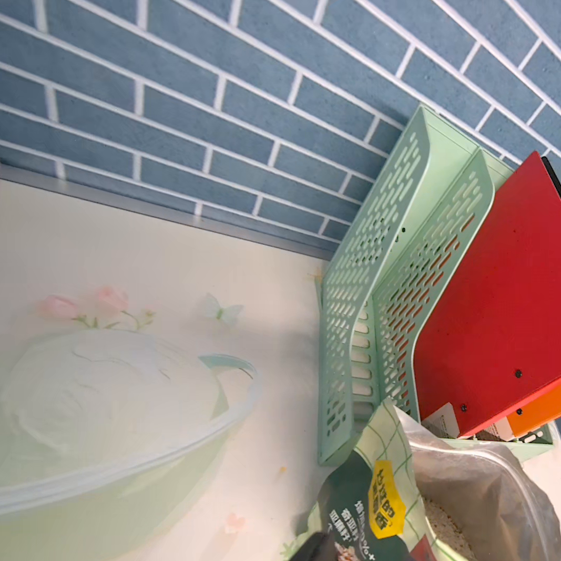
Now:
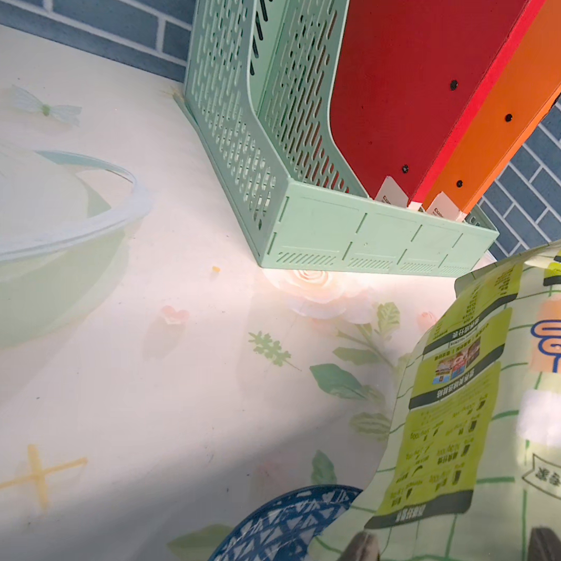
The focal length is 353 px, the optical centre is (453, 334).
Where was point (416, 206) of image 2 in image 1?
[466, 437]
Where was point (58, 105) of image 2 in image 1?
[229, 307]
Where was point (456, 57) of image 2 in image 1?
[524, 352]
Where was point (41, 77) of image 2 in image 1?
[230, 279]
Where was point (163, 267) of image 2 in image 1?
[243, 470]
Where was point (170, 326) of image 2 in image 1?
[226, 536]
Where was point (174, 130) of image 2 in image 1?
[303, 314]
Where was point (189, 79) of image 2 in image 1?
[328, 271]
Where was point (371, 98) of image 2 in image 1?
[455, 331]
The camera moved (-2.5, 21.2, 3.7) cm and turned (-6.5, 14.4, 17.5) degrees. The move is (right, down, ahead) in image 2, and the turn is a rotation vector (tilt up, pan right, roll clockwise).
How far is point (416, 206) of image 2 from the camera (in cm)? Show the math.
Match in image 1: (466, 437)
Lens distortion: small, but non-square pixels can throw off triangulation
Estimated depth ≈ 40.0 cm
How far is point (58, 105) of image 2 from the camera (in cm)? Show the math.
Match in image 1: (229, 307)
Lens distortion: small, but non-square pixels can throw off triangulation
Estimated depth ≈ 31.2 cm
